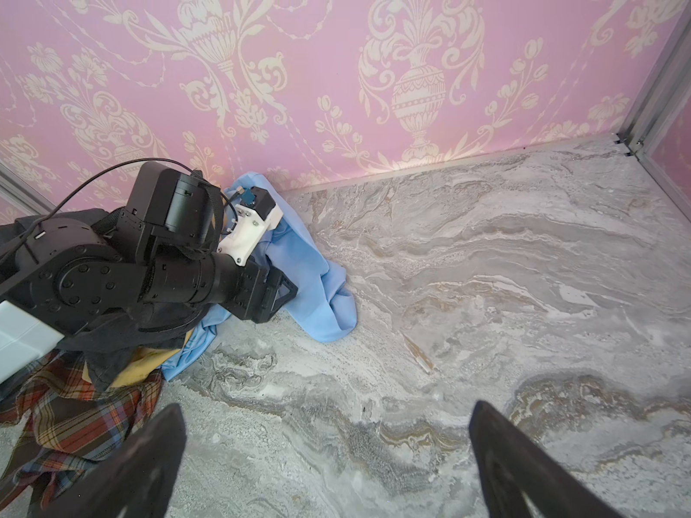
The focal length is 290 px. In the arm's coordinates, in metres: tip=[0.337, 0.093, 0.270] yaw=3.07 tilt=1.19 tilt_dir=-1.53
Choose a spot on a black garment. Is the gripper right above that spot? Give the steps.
Black garment: at (113, 337)
Going straight down, the gripper lands at: (394, 483)
Offset right in the image: about -0.250 m
Offset up in the image: about 0.110 m
Image right, in the arm's axes = (cos(yaw), sin(yaw)) = (cos(3.07), sin(3.07)) = (-0.997, 0.072)
Image up, in the arm's axes = (-sin(yaw), cos(yaw)) = (-0.072, -0.997)
Move = offset right * image right + offset up * image up = -0.250 * (-0.997, 0.072) + 0.110 * (-0.072, -0.997) = (0.241, -0.128) m
New position = tip + move = (0.337, 0.093) + (0.241, -0.128) = (0.578, -0.035) m
Length of the move = sqrt(0.241^2 + (-0.128)^2) = 0.273 m
Lined up (within 0.02 m)? 0.273 >= 0.02, so no
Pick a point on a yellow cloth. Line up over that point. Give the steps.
Yellow cloth: at (147, 358)
Going straight down, the gripper lands at: (394, 483)
Offset right in the image: about -0.300 m
Offset up in the image: about 0.132 m
Image right, in the arm's axes = (cos(yaw), sin(yaw)) = (cos(3.07), sin(3.07)) = (-0.997, 0.072)
Image up, in the arm's axes = (-sin(yaw), cos(yaw)) = (-0.072, -0.997)
Move = offset right * image right + offset up * image up = -0.300 * (-0.997, 0.072) + 0.132 * (-0.072, -0.997) = (0.290, -0.153) m
New position = tip + move = (0.337, 0.093) + (0.290, -0.153) = (0.627, -0.060) m
Length of the move = sqrt(0.290^2 + (-0.153)^2) = 0.328 m
Already lined up (within 0.02 m)? 0.328 >= 0.02, so no
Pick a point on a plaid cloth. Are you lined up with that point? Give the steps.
Plaid cloth: at (81, 421)
Going straight down, the gripper lands at: (394, 483)
Offset right in the image: about -0.363 m
Offset up in the image: about 0.064 m
Image right, in the arm's axes = (cos(yaw), sin(yaw)) = (cos(3.07), sin(3.07)) = (-0.997, 0.072)
Image up, in the arm's axes = (-sin(yaw), cos(yaw)) = (-0.072, -0.997)
Move = offset right * image right + offset up * image up = -0.363 * (-0.997, 0.072) + 0.064 * (-0.072, -0.997) = (0.357, -0.090) m
New position = tip + move = (0.337, 0.093) + (0.357, -0.090) = (0.694, 0.003) m
Length of the move = sqrt(0.357^2 + (-0.090)^2) = 0.368 m
Lined up (within 0.02 m)? 0.368 >= 0.02, so no
